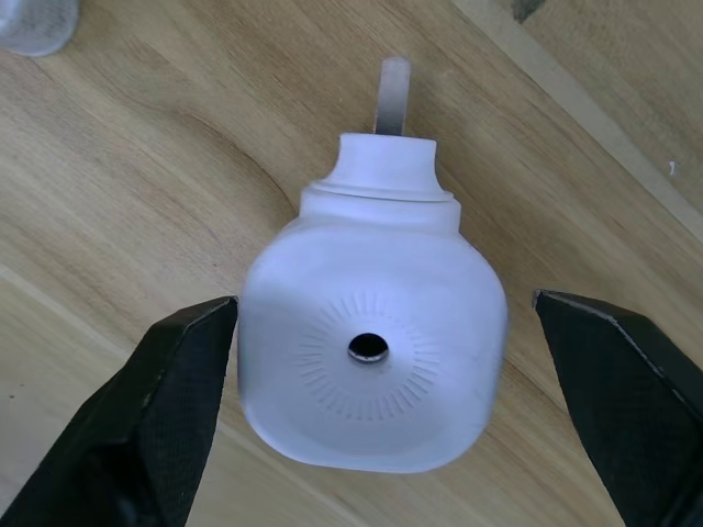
is the camera less than 0.09 m away from the surface at (554, 471)
(yes/no) Answer: no
Could you check if the surface at (597, 126) is closer to the camera than 0.07 m? (yes/no) Answer: no
i need the depth for the surface at (456, 298)
[meters] Roughly is fine. Answer: approx. 0.08 m
is the surface at (342, 198) further away than 0.04 m from cam
(yes/no) Answer: yes
Not the pixel distance, the real one: how far is the surface at (597, 126) from the surface at (302, 372), in meters? Roughly is fine. Answer: approx. 0.10 m
